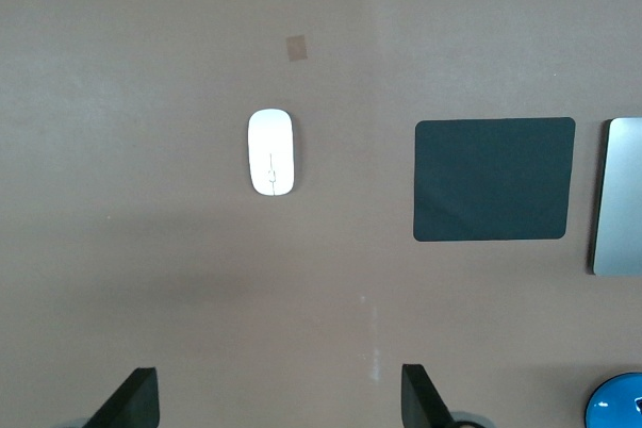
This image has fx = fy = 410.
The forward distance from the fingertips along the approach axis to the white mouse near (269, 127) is 384 mm.
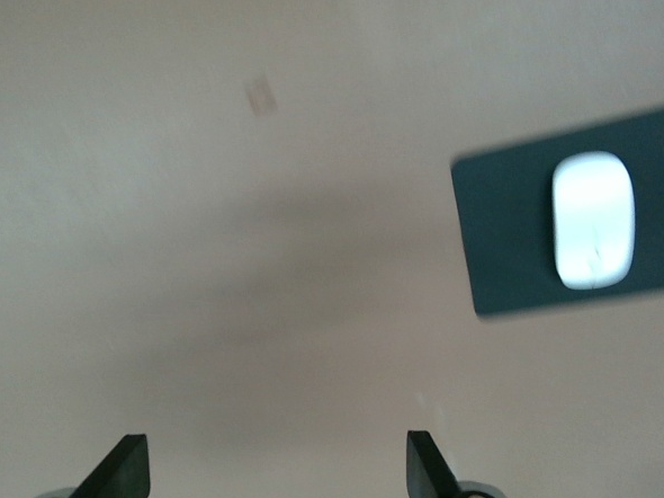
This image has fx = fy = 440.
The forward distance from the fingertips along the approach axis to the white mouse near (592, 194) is 209 mm.
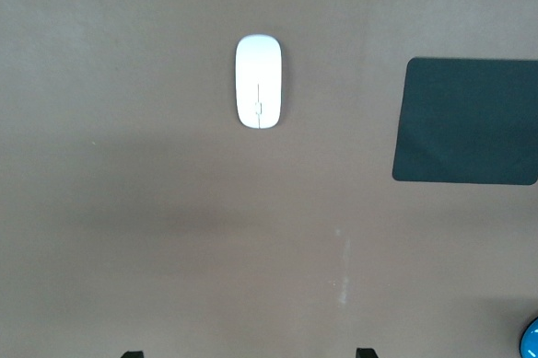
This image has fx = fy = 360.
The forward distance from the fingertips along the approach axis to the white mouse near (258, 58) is 304 mm.
